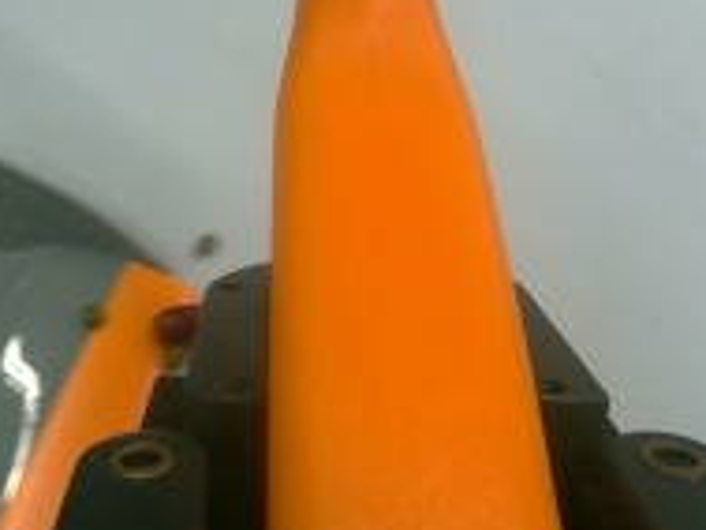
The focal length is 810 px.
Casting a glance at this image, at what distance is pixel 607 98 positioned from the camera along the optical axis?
0.217m

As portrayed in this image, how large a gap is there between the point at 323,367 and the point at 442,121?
34 millimetres

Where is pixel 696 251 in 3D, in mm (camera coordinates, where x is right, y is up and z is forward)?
(77, 3, 191)

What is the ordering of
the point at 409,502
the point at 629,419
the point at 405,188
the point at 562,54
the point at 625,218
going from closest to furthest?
the point at 409,502 → the point at 405,188 → the point at 629,419 → the point at 625,218 → the point at 562,54

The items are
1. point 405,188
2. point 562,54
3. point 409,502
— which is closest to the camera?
point 409,502

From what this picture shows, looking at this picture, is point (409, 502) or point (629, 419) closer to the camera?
point (409, 502)

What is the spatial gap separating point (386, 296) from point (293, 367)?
12 mm

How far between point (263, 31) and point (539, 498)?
179 millimetres

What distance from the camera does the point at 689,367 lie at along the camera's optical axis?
0.568 ft

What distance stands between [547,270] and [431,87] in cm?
9.6

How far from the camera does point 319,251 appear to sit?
3.30 inches

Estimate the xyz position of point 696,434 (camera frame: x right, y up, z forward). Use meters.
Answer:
(0.067, -0.034, 0.164)

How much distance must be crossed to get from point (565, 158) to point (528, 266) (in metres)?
0.035

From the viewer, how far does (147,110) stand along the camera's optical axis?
0.204m

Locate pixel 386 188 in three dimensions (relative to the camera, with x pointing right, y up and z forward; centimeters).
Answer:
(0.3, 0.8, 8.8)

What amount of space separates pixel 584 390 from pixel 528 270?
0.101 m

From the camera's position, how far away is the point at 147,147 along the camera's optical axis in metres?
0.197

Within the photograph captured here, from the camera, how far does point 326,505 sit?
6.8cm

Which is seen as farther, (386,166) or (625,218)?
(625,218)

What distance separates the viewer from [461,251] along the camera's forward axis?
84 mm

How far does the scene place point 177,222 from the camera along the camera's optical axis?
0.605ft

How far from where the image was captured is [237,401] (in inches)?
3.17

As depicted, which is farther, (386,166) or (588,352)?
(588,352)
